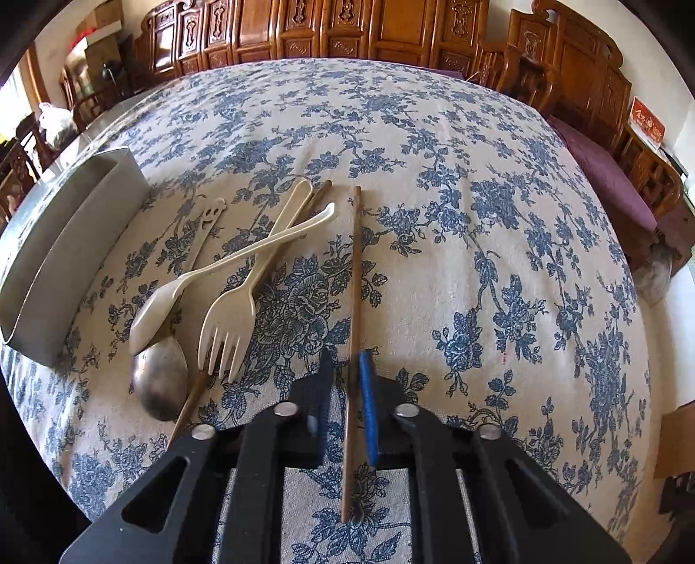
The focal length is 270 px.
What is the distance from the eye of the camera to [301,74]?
0.363 meters

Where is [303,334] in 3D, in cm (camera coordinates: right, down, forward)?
(-2.2, 2.1, 13.6)

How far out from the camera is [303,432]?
0.072 meters

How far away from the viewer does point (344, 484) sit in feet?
0.323

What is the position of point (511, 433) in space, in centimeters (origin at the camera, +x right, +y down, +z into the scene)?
(8.9, 7.5, 10.8)

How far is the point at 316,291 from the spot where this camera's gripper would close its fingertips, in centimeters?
4.5

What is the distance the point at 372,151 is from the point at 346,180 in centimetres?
5.2

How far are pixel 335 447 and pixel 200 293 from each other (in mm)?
115

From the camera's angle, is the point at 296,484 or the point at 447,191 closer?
the point at 296,484

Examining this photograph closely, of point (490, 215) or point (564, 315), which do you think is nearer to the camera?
point (564, 315)

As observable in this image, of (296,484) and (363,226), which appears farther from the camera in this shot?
(363,226)

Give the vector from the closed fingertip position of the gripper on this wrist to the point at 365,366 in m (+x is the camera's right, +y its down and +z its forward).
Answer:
(0.007, -0.005, -0.019)

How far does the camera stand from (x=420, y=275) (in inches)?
6.07

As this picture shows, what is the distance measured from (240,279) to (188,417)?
3.37 inches

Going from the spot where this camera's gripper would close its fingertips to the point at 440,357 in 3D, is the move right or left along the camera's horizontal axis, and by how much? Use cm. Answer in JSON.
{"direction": "right", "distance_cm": 4.8}

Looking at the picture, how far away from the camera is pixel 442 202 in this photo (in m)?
0.187

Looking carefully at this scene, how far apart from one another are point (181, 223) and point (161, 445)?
15.6 centimetres

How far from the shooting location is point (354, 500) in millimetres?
96

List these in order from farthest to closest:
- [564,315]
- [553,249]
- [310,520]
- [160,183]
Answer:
1. [160,183]
2. [553,249]
3. [564,315]
4. [310,520]

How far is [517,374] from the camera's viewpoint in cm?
12.4

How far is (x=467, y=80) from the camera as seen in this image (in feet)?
2.337

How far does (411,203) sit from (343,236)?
6.0cm

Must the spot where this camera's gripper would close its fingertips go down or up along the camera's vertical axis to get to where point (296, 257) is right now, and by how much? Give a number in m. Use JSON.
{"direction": "up", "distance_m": 0.058}

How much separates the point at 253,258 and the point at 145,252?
0.098 meters

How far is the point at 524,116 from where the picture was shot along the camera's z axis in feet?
1.100

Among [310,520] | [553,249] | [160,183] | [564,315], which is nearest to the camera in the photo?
[310,520]

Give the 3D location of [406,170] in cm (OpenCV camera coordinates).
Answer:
(5.1, -10.4, 20.5)
